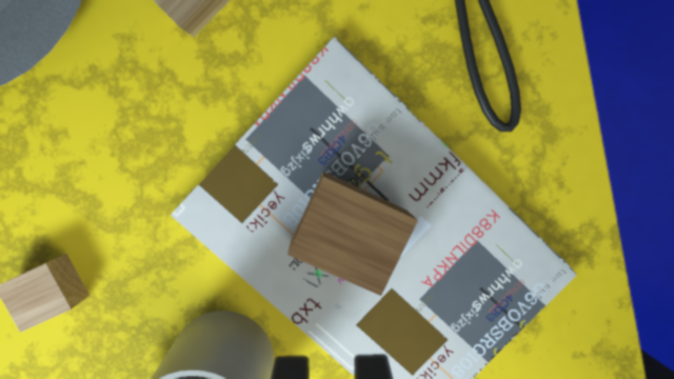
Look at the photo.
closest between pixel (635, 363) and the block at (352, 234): the block at (352, 234)
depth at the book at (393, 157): 0.329 m
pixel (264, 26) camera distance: 0.327 m
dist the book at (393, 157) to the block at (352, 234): 0.065 m
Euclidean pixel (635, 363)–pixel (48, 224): 0.432 m
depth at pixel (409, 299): 0.341 m
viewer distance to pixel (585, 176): 0.348 m
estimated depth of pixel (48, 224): 0.338 m
